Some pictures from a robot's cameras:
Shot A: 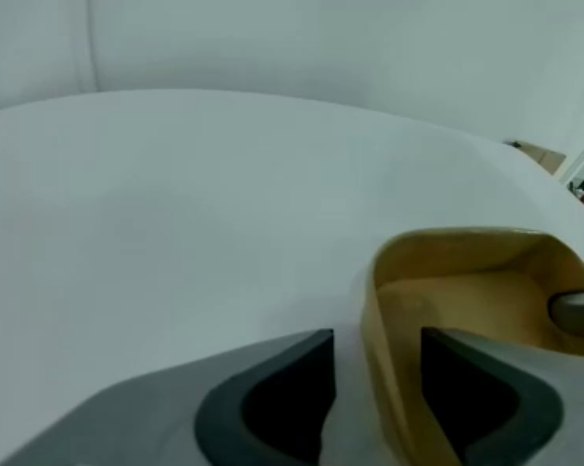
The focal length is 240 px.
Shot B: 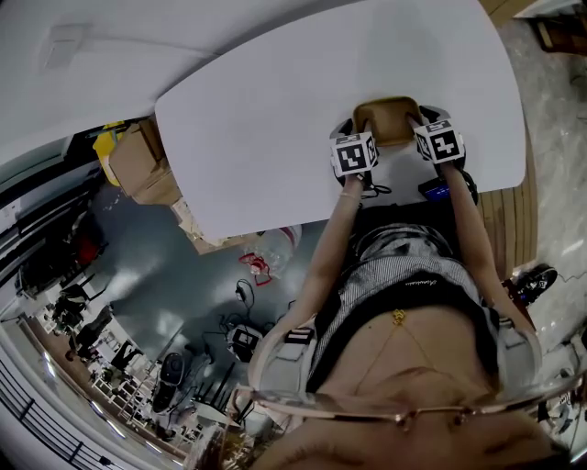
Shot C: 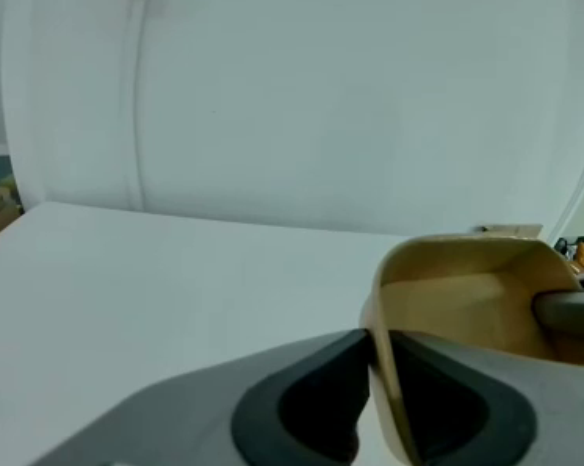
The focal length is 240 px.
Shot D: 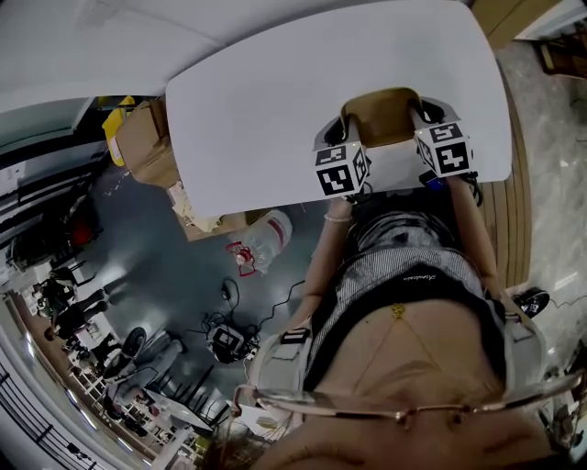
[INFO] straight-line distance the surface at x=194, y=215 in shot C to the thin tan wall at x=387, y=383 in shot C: 55.3 cm
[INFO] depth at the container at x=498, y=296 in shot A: 10.6 cm
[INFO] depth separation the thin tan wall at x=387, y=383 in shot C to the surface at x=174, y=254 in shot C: 33.0 cm
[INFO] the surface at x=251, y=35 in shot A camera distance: 30.8 cm
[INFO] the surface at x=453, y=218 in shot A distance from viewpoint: 18.2 cm
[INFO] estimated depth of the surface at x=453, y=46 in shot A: 30.7 cm
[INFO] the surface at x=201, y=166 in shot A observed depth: 20.4 cm
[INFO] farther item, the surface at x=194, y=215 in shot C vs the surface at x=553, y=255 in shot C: the surface at x=194, y=215 in shot C
